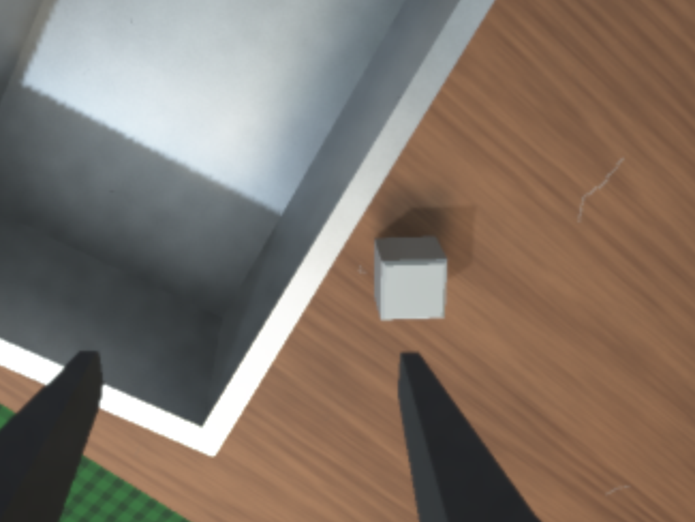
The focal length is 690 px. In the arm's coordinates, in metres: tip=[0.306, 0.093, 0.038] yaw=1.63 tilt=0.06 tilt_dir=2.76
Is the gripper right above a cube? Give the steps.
Cube: at (409, 279)
Spot straight below the gripper: (265, 185)
Error right in the image: about 0.046 m
Error up in the image: about -0.027 m
Image right, in the arm's axes = (cos(yaw), sin(yaw)) = (cos(1.63), sin(1.63)) = (-0.059, 0.998)
Image up, in the arm's axes = (-sin(yaw), cos(yaw)) = (-0.998, -0.059)
Move = error right * image right + error up * image up = 0.046 * (-0.059, 0.998) + (-0.027) * (-0.998, -0.059) = (0.024, 0.048) m
Goal = tip + move = (0.306, 0.093) + (0.024, 0.048) = (0.330, 0.141) m
Distance to move = sqrt(0.024^2 + 0.048^2) = 0.054 m
Lined up (within 0.02 m)? 0.054 >= 0.02, so no
